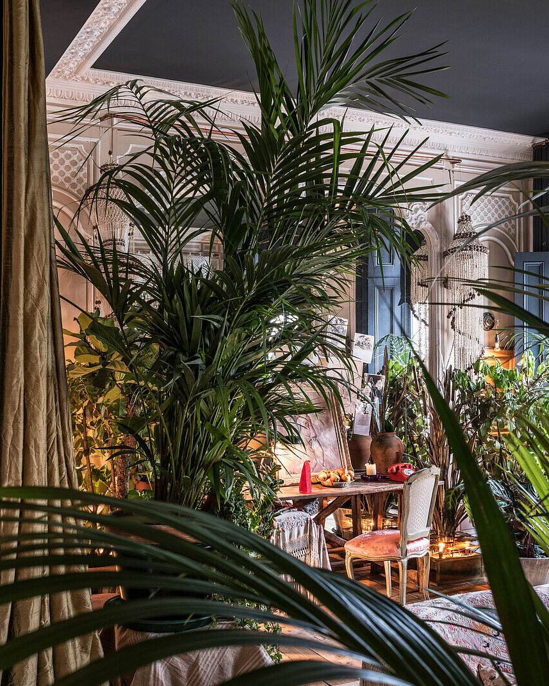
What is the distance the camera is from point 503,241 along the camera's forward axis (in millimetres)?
7394

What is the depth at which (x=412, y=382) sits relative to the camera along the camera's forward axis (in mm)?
6026

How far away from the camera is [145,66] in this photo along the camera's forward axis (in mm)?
5502

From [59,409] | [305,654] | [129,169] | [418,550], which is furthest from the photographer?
[129,169]

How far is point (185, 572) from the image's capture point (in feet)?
1.70

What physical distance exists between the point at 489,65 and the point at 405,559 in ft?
14.0

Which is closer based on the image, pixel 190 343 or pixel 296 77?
pixel 190 343

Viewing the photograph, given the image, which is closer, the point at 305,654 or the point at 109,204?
the point at 305,654

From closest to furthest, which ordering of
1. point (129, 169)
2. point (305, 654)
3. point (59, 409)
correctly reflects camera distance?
point (59, 409) < point (305, 654) < point (129, 169)

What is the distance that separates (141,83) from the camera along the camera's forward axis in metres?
5.66

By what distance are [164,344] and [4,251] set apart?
56cm

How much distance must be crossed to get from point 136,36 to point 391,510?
5177mm

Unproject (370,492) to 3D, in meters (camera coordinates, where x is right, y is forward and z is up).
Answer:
(0.67, 4.30, -1.05)

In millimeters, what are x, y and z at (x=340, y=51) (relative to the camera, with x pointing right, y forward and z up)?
(215, 2015, 952)

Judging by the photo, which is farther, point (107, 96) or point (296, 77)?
point (296, 77)

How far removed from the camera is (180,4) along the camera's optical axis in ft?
14.6

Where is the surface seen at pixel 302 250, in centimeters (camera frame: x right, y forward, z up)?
(9, 198, 30)

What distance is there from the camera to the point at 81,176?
18.6ft

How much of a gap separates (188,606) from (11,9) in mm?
1986

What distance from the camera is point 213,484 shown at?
2050 mm

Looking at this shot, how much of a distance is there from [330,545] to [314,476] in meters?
1.33

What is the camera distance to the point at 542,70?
5.55m

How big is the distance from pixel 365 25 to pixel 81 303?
3421 mm
